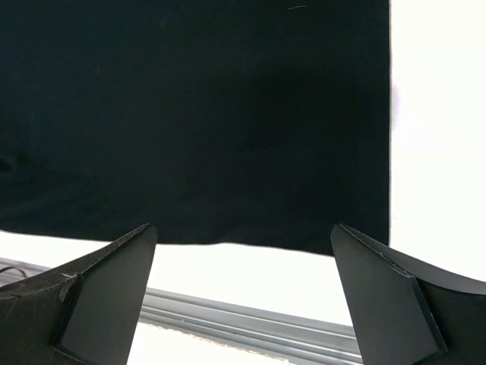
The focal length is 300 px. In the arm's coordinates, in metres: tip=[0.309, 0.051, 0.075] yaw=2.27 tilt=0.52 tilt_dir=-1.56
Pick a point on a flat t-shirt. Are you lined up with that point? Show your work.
Flat t-shirt: pixel (197, 114)
Where the gripper would land: (289, 162)
Gap right in the picture ~ -0.075 m
Gap up in the picture ~ 0.028 m
Picture right, in the arm's axes = (cos(yaw), sin(yaw)) = (cos(2.27), sin(2.27)) = (-0.644, 0.765)
Picture up, in the arm's axes = (-sin(yaw), cos(yaw)) = (-0.765, -0.644)
Move = gap right * picture right + gap up * picture up = -0.075 * (-0.644, 0.765) + 0.028 * (-0.765, -0.644) = (0.027, -0.075) m
Goal = tip + move = (0.309, 0.051) + (0.027, -0.075) = (0.336, -0.024) m
Distance to move = sqrt(0.027**2 + (-0.075)**2) = 0.080 m
Lined up (within 0.02 m)? 0.080 >= 0.02, so no
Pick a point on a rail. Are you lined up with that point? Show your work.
Rail: pixel (250, 319)
Where the gripper would land: (289, 162)
Gap right in the picture ~ -0.036 m
Gap up in the picture ~ -0.220 m
Picture right, in the arm's axes = (cos(yaw), sin(yaw)) = (cos(2.27), sin(2.27)) = (-0.644, 0.765)
Picture up, in the arm's axes = (-sin(yaw), cos(yaw)) = (-0.765, -0.644)
Move = gap right * picture right + gap up * picture up = -0.036 * (-0.644, 0.765) + (-0.220) * (-0.765, -0.644) = (0.191, 0.114) m
Goal = tip + move = (0.309, 0.051) + (0.191, 0.114) = (0.500, 0.165) m
Distance to move = sqrt(0.191**2 + 0.114**2) = 0.222 m
Lined up (within 0.02 m)? 0.222 >= 0.02, so no
